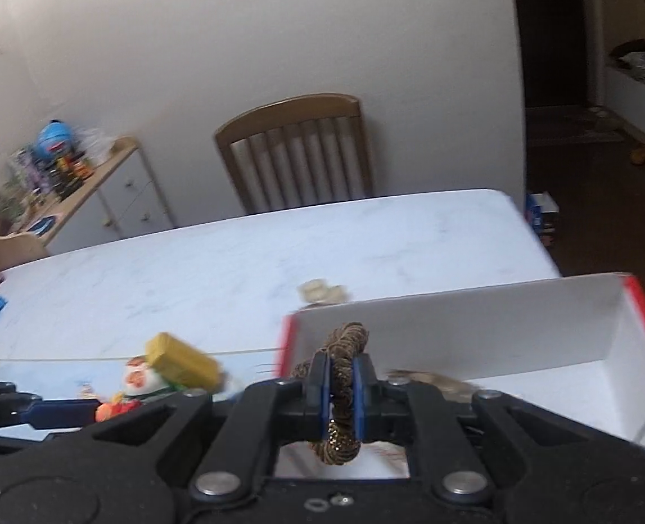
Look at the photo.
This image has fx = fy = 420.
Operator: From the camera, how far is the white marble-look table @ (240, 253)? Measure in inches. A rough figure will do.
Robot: 25 inches.
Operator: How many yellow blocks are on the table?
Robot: Just one.
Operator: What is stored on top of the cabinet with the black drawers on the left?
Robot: The cabinet's drawers are white, not black, and various items including a round blue object are on top of it.
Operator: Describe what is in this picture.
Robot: A black gripper holds a brown, rope-like object by an open box on a pale table with a few small items, with a chair and a cabinet in the background.
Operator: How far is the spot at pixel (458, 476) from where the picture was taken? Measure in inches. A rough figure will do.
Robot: 2 inches.
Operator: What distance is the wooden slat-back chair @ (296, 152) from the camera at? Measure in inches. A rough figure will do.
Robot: 51 inches.
